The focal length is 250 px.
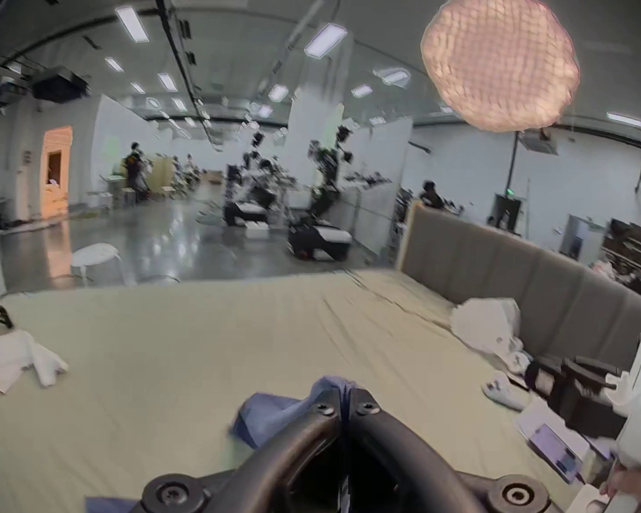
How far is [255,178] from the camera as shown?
12.557ft

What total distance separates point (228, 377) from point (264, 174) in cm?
383.7

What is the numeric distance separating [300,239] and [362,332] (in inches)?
79.76

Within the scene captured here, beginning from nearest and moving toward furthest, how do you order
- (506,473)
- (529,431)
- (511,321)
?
1. (506,473)
2. (529,431)
3. (511,321)

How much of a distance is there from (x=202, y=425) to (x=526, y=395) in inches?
29.33

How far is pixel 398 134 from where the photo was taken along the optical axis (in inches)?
104.95

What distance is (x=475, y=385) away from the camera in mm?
477

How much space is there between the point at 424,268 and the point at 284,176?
135.11 inches

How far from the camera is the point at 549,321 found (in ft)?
1.805

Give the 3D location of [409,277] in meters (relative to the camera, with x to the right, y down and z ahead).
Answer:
(0.427, 0.099, 1.152)

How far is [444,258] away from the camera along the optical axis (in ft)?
3.178

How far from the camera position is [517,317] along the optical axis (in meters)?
0.633

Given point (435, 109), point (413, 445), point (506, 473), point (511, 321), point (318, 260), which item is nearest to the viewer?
point (413, 445)

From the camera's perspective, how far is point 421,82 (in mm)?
5899

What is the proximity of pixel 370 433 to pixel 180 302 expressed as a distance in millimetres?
776

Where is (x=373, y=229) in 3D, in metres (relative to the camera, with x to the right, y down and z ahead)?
(0.682, -0.354, 3.193)

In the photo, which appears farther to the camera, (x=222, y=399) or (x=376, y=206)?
(x=376, y=206)

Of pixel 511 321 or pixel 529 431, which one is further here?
pixel 511 321

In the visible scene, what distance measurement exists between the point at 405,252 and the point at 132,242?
3402 mm

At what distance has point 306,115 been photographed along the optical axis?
17.379ft

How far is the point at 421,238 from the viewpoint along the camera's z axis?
1095 millimetres

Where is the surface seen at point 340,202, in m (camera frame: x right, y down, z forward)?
(0.324, -0.915, 4.157)

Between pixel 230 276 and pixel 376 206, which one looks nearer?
pixel 230 276
